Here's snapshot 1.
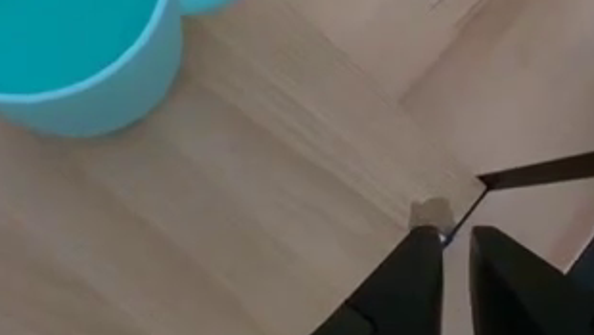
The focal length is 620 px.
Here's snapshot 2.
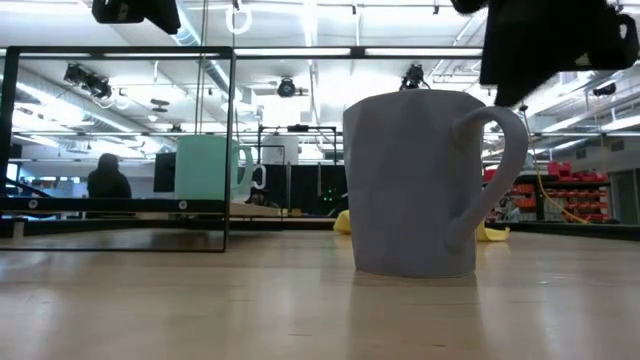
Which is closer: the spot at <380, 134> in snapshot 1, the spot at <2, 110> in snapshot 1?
The spot at <2, 110> in snapshot 1
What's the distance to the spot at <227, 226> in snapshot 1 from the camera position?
About 290 millimetres
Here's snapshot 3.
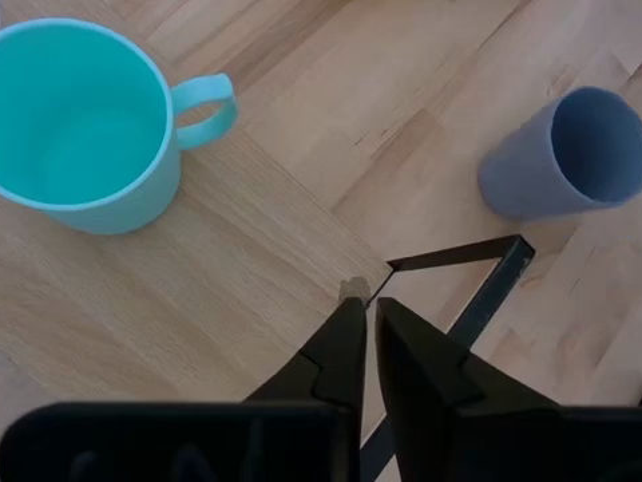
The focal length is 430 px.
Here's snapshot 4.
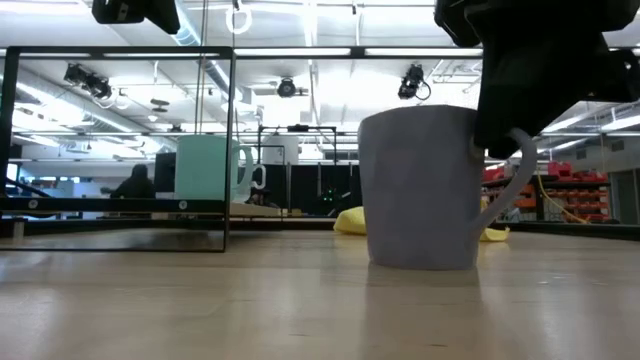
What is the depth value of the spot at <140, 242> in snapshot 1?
About 285 millimetres
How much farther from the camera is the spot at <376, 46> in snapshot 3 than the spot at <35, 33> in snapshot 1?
104 millimetres
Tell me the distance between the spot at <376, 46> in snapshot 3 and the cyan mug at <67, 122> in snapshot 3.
About 257 millimetres
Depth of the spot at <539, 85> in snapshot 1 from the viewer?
About 358 millimetres
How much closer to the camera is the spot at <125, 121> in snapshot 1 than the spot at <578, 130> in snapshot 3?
75 millimetres
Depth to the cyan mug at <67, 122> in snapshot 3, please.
About 253 millimetres
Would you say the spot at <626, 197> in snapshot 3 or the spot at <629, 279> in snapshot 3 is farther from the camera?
The spot at <629, 279> in snapshot 3
